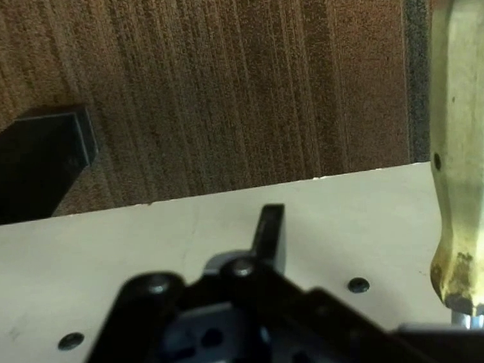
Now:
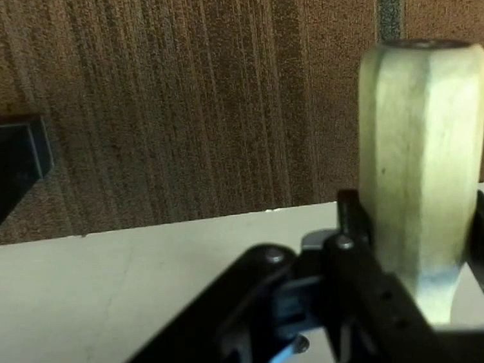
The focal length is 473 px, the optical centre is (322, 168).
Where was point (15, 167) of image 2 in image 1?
[65, 153]
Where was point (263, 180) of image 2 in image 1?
[295, 162]
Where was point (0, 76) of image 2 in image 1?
[47, 69]
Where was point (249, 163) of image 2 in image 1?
[281, 146]
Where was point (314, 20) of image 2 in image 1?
[341, 4]
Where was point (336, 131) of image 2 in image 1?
[365, 113]
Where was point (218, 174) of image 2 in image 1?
[251, 157]
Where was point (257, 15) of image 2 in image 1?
[286, 1]
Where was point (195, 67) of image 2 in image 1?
[228, 54]
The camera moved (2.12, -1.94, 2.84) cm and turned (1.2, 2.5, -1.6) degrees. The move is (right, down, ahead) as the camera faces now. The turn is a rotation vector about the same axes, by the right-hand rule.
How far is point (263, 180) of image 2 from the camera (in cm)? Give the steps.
Same point in image 1: (295, 162)
Lens distortion: small
Without the rotation = (295, 162) rotated by (-1.2, -2.5, 1.6) degrees = (274, 171)
Parallax in x = 274 - 263 = 11 px
Pixels from centre = 274 - 322 = -48 px
Depth = (focal length * move right - pixels from centre * move ahead) / parallax = (473 * 2.12 - (-48) * 2.84) / 11 = (1002.76 - (-136.32)) / 11 = 1139.08 / 11 = 103.6 cm
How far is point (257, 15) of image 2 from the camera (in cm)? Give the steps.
Same point in image 1: (286, 1)
Lens distortion: small
Without the rotation = (286, 1) rotated by (-1.2, -2.5, 1.6) degrees = (270, 10)
Parallax in x = 270 - 257 = 13 px
Pixels from centre = 270 - 322 = -52 px
Depth = (focal length * move right - pixels from centre * move ahead) / parallax = (473 * 2.12 - (-52) * 2.84) / 13 = (1002.76 - (-147.68)) / 13 = 1150.44 / 13 = 88.5 cm
